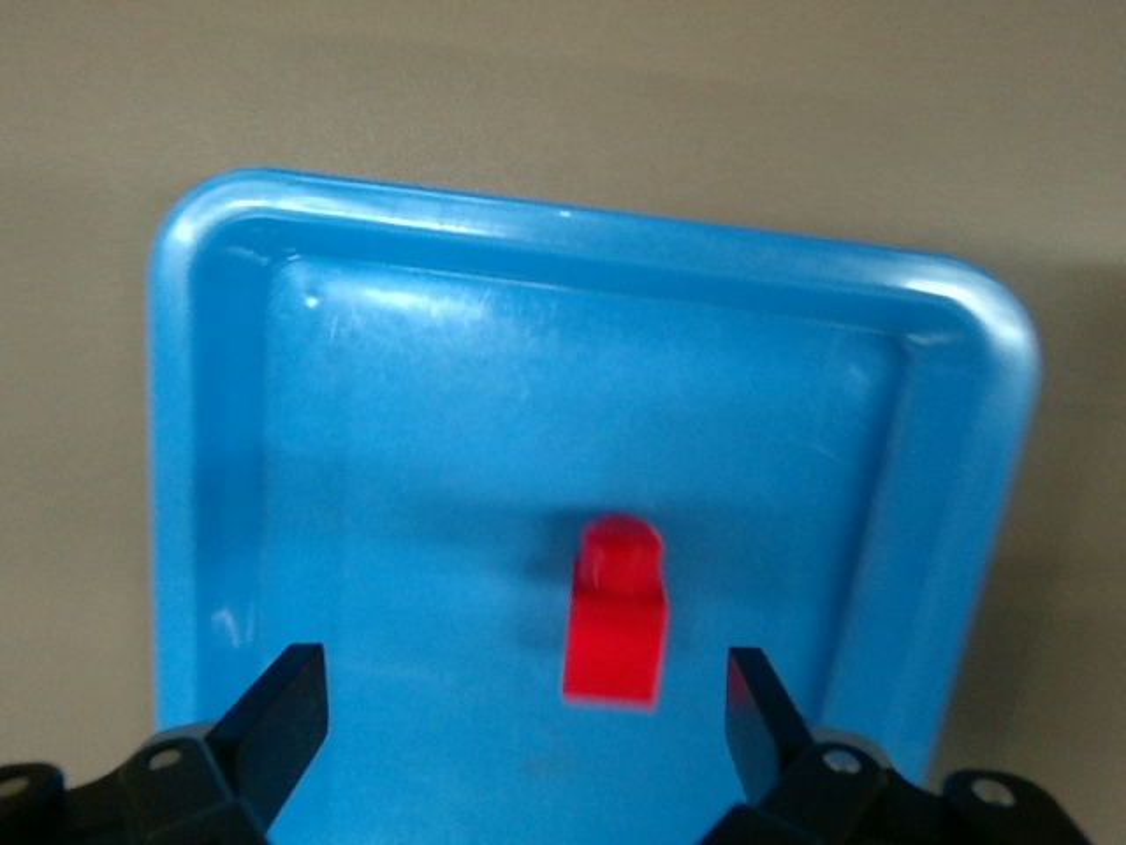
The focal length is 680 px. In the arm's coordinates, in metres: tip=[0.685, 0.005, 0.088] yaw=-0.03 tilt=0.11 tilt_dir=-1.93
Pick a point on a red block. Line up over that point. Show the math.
Red block: pixel (620, 611)
Going straight down, the gripper lands at: (547, 559)
Gap right in the image ≈ 0.025 m
Gap up in the image ≈ -0.002 m
Image right, in the arm's axes = (cos(yaw), sin(yaw)) = (cos(-0.03), sin(-0.03)) = (1.000, -0.030)
Image up, in the arm's axes = (-sin(yaw), cos(yaw)) = (0.030, 1.000)
Move = gap right * image right + gap up * image up = 0.025 * (1.000, -0.030) + (-0.002) * (0.030, 1.000) = (0.025, -0.003) m
Target = tip + move = (0.685, 0.005) + (0.025, -0.003) = (0.710, 0.002) m
Length of the move = sqrt(0.025^2 + (-0.003)^2) = 0.025 m
Lined up before moving (within 0.02 m)? 0.025 >= 0.02, so no
